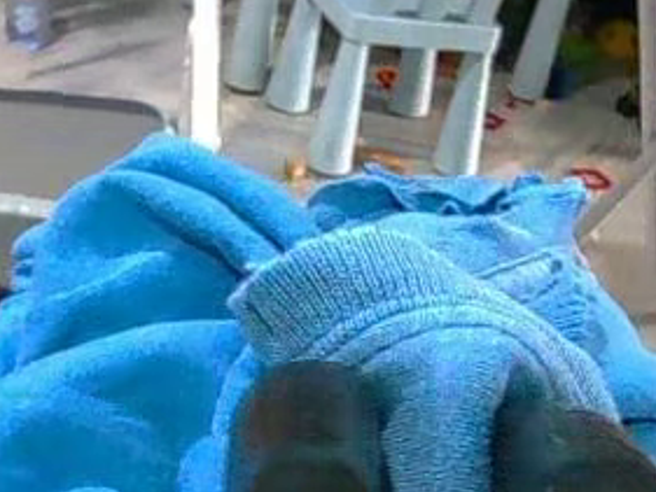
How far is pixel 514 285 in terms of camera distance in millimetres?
146

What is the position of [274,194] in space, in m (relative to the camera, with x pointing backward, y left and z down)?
(-0.167, 0.009, -0.009)

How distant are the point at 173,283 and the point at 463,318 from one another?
0.076 meters

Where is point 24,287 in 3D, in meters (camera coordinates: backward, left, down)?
(-0.202, 0.064, 0.009)

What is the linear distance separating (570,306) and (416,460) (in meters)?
0.065

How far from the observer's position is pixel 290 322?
0.103 metres

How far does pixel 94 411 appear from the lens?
14.0 cm

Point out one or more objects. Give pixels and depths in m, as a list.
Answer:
- blue garment (409, 304): 0.101 m

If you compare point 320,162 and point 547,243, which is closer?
point 547,243

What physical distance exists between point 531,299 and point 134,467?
0.215ft

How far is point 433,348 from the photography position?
0.094 meters

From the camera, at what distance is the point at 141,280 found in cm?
16.3

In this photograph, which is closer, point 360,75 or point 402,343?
point 402,343

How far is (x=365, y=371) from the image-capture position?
0.312ft

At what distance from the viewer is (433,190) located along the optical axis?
204 mm

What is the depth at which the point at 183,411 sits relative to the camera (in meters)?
0.145

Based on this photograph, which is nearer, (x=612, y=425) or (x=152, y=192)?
(x=612, y=425)
